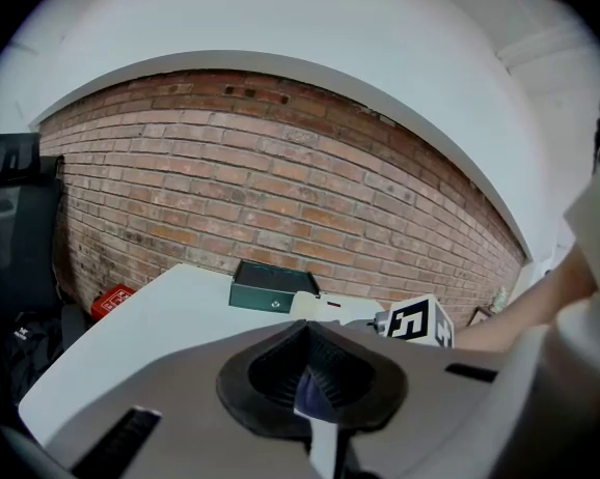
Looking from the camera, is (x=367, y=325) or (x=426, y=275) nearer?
(x=367, y=325)

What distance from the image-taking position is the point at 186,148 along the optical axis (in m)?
0.429

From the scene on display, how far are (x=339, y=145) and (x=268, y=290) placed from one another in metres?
0.504

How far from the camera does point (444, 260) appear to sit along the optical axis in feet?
2.034

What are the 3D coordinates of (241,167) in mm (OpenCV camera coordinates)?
(-188, -231, 464)

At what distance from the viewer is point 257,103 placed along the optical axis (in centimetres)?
41.8

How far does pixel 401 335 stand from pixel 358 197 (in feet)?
1.534

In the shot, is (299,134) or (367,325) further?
(299,134)

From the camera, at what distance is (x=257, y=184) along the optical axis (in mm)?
480

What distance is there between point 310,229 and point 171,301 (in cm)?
45.7

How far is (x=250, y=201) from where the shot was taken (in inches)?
19.28

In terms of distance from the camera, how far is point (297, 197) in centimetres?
49.9

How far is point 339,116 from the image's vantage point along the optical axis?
1.466 ft

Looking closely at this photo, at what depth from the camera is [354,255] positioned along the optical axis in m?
0.561

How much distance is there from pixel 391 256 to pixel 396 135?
48.0 cm

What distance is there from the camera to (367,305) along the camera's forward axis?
56.8 centimetres

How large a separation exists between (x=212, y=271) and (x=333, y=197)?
0.502 m

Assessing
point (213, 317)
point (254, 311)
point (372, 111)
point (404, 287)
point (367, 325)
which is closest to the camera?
point (367, 325)

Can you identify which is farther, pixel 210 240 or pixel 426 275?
pixel 426 275

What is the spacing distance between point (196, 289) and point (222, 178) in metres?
0.352

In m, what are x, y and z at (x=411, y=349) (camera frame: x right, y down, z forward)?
(0.055, 0.055, 0.057)

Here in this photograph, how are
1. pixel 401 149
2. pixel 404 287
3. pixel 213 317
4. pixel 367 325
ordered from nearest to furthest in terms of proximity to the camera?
pixel 367 325, pixel 213 317, pixel 401 149, pixel 404 287

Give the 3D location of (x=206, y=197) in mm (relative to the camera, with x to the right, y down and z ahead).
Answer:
(-312, -140, 473)
